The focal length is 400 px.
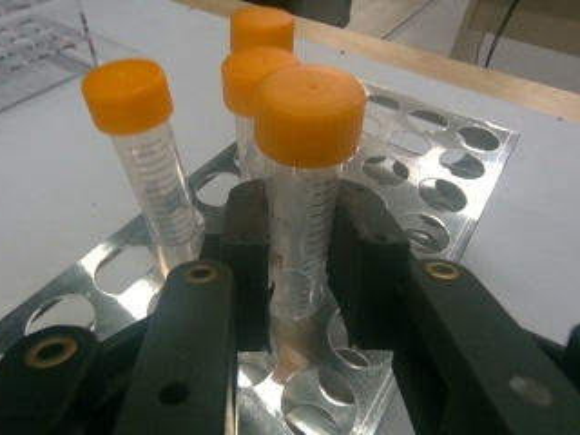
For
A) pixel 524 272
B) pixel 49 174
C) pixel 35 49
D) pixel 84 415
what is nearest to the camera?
pixel 84 415

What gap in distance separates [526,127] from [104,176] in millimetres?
323

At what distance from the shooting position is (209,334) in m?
0.057

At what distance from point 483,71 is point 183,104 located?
0.323m

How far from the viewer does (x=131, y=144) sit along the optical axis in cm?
10.0

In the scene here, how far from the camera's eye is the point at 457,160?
17.0 cm

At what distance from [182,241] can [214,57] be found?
302 millimetres

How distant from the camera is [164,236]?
128 millimetres

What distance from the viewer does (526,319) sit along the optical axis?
206 millimetres

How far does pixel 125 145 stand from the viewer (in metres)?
0.101

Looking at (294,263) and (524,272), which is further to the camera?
(524,272)

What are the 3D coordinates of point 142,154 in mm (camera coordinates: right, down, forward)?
(-40, -17, 104)

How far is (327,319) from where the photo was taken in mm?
100

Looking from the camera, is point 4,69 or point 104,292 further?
point 4,69

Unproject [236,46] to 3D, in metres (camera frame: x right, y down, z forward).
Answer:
(-0.017, -0.056, 0.127)

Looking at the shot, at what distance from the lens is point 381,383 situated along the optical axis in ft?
0.343

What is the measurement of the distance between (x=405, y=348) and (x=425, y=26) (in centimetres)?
261.2

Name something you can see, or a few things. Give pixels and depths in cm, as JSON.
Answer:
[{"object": "metal rack", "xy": [439, 154], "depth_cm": 17.2}]
